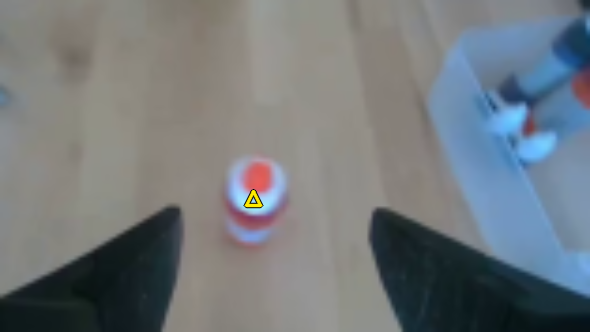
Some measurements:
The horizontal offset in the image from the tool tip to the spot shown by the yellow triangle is 6 millimeters left.
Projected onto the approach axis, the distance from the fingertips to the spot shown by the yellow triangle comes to 71 millimeters.
